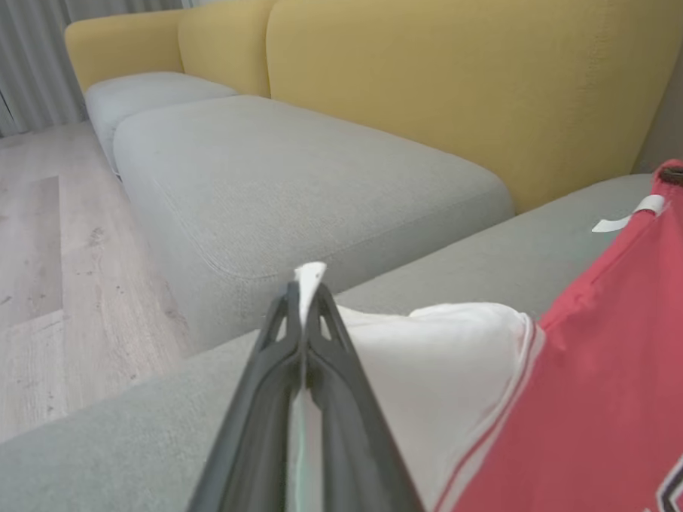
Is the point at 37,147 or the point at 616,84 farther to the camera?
the point at 37,147

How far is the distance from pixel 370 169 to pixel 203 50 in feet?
5.503

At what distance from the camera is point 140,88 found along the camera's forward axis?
158.2 cm

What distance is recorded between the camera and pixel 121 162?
1.012 m

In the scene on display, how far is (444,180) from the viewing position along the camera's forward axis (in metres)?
0.627

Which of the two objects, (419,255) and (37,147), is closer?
(419,255)

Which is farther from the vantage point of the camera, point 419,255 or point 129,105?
point 129,105

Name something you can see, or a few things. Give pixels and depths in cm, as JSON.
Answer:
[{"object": "grey seat cushions", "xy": [288, 176], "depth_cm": 61.0}]

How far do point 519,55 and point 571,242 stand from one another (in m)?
0.400

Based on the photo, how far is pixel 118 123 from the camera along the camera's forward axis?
122.4 centimetres

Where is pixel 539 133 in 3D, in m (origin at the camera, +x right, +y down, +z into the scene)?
(0.335, -0.209, 0.661)

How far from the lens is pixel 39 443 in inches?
9.01

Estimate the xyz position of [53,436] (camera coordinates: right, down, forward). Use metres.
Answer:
(-0.206, 0.130, 0.234)

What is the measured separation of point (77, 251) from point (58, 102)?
89.93 inches

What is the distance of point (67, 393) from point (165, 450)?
64.5 centimetres

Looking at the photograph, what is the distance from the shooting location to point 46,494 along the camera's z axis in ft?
0.637

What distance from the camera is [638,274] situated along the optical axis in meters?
0.272

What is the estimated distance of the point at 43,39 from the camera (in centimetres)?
238.0
